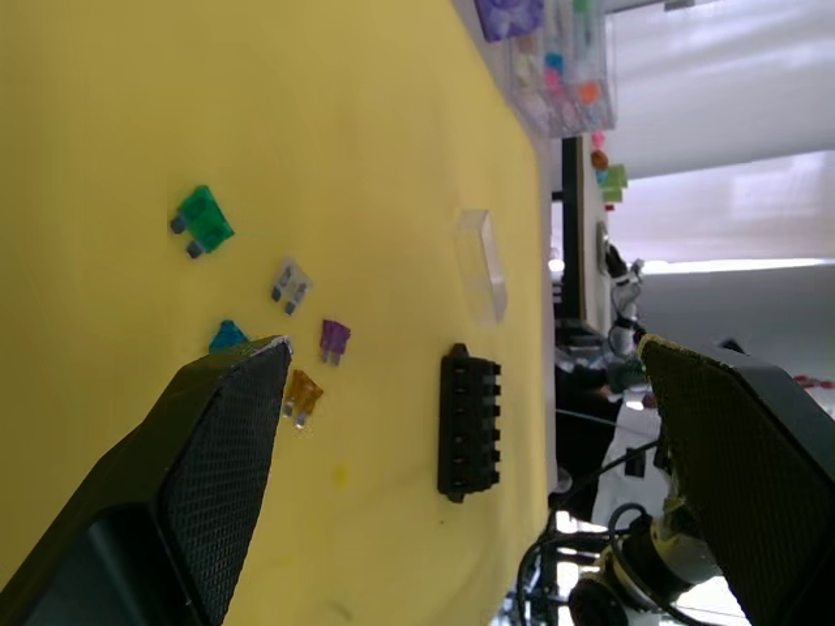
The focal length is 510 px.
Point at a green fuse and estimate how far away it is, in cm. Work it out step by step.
Location: (198, 214)
Edge pixels: (185, 201), (216, 247)
Size in the image = √((216 − 185)² + (247 − 201)²) = 55 px
Physical size ≈ 1.6 cm
Depth = focal length × physical size ÷ size in the image = 510 × 1.6 ÷ 55 = 14.8 cm
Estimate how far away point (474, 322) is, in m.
0.422
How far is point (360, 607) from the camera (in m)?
0.227
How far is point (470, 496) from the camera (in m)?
0.391
